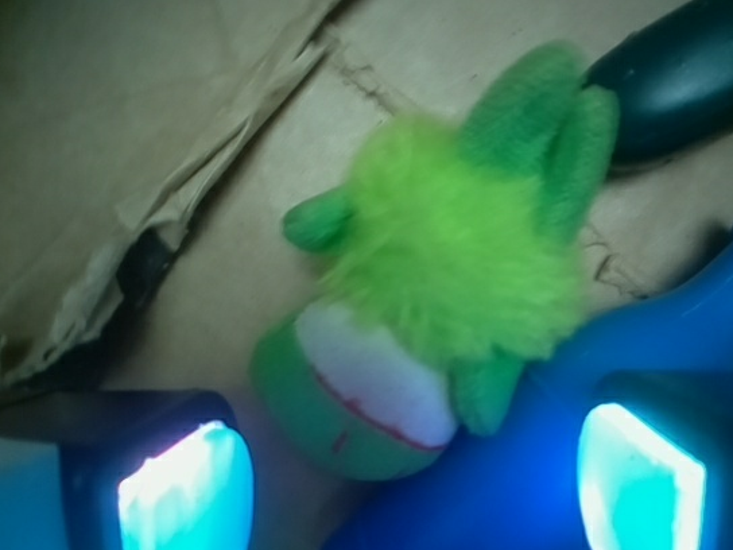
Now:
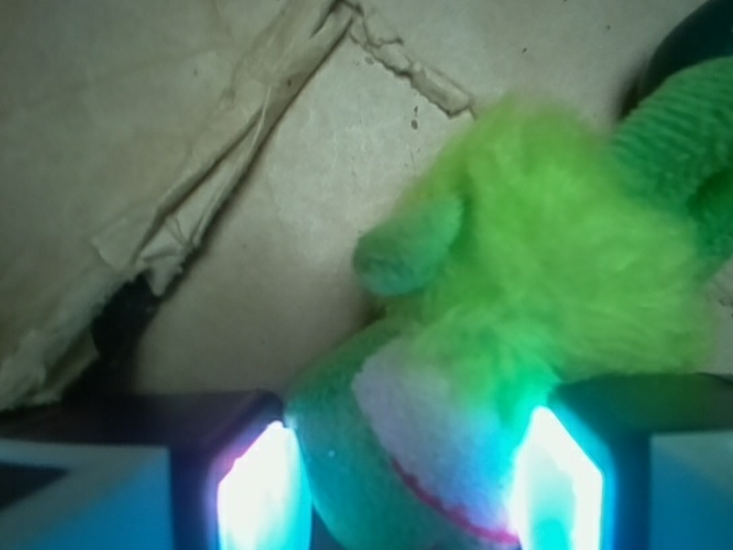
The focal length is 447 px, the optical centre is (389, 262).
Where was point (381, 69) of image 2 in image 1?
[355, 90]
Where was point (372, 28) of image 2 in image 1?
[348, 57]
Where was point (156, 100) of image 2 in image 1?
[180, 109]
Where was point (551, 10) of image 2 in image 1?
[499, 43]
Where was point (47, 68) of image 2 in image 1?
[98, 79]
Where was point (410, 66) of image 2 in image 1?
[377, 88]
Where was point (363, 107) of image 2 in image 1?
[338, 120]
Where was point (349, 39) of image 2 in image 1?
[330, 66]
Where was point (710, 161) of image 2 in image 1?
moved
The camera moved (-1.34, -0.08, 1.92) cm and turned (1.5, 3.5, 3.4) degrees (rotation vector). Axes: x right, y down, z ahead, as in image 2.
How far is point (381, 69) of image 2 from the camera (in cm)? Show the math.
Same point in image 1: (355, 90)
Lens distortion: small
Corrected for the turn = (355, 90) rotated by (-1.5, -3.5, -3.4) degrees = (318, 105)
Parallax in x = 318 − 381 = -63 px
Pixels from centre = 318 − 389 = -71 px
Depth = (focal length × move right − pixels from centre × move ahead) ÷ parallax = (447 × (-1.34) − (-71) × 1.92) ÷ (-63) = (-598.98 − (-136.32)) ÷ (-63) = -462.66 ÷ (-63) = 7.3 cm
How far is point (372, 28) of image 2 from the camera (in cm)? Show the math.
Same point in image 1: (348, 57)
Lens distortion: small
Corrected for the turn = (348, 57) rotated by (-1.5, -3.5, -3.4) degrees = (309, 73)
Parallax in x = 309 − 372 = -63 px
Pixels from centre = 309 − 389 = -80 px
Depth = (focal length × move right − pixels from centre × move ahead) ÷ parallax = (447 × (-1.34) − (-80) × 1.92) ÷ (-63) = (-598.98 − (-153.6)) ÷ (-63) = -445.38 ÷ (-63) = 7.1 cm
